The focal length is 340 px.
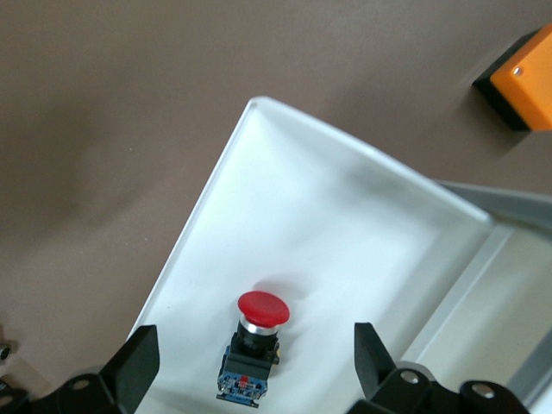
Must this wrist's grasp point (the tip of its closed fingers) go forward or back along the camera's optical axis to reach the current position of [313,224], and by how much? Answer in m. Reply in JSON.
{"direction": "forward", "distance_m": 0.088}

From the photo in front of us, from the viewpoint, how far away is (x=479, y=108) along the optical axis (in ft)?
1.232

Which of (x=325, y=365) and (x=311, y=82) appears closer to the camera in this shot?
(x=325, y=365)

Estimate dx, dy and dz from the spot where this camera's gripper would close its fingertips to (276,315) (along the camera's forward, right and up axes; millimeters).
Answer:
(83, 10, -19)

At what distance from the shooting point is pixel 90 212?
1.310ft

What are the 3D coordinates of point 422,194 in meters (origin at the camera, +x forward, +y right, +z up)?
(0.230, 0.100, 0.010)

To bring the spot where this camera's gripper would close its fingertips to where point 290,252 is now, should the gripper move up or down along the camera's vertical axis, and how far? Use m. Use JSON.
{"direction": "up", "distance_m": 0.026}

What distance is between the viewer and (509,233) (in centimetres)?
20.9

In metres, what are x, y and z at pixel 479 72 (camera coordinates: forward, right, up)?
(0.370, 0.226, 0.152)

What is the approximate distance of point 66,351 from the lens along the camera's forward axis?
0.435 meters

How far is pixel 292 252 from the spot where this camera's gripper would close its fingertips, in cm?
9.7

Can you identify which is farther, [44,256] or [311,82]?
[44,256]

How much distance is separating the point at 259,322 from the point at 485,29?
38.6 cm

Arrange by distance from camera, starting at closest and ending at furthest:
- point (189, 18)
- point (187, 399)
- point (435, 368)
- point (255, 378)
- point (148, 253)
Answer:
point (435, 368) → point (255, 378) → point (187, 399) → point (189, 18) → point (148, 253)

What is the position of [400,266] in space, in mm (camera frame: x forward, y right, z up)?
(257, 95, -44)

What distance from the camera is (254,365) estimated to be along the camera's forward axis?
0.841 ft

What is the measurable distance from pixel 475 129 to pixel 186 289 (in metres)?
0.356

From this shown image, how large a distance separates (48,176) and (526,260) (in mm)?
468

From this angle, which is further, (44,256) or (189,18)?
(44,256)

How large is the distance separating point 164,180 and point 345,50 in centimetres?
25.3

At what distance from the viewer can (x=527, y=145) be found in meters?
0.383

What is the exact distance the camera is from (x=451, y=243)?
23.5 centimetres

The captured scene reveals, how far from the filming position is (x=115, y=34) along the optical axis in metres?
0.362

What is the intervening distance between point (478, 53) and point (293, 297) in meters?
0.336

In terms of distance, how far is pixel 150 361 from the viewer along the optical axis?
0.140 meters

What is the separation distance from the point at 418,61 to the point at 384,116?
0.069 metres

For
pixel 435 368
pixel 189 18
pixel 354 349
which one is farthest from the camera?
pixel 189 18
